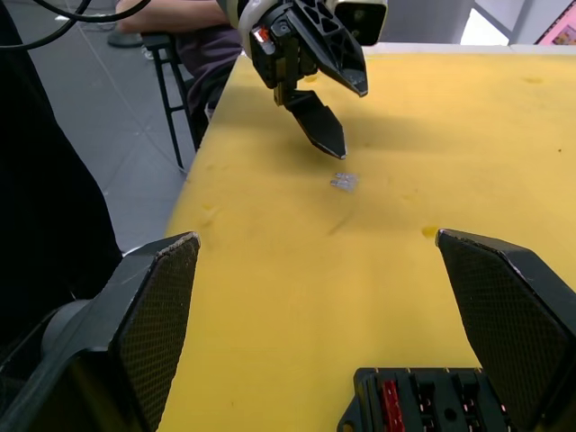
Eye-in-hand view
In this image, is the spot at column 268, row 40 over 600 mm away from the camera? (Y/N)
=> N
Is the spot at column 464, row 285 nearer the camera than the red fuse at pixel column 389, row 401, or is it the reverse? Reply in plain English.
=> Comparing the spot at column 464, row 285 and the red fuse at pixel column 389, row 401, the smaller distance from the camera belongs to the spot at column 464, row 285.
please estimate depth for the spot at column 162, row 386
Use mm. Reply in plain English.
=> In this image, the depth of the spot at column 162, row 386 is roughly 73 mm.
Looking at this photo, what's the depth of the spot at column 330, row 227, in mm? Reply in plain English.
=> The camera sees the spot at column 330, row 227 at a depth of 242 mm.
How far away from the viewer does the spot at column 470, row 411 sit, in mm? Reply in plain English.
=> The depth of the spot at column 470, row 411 is 141 mm.
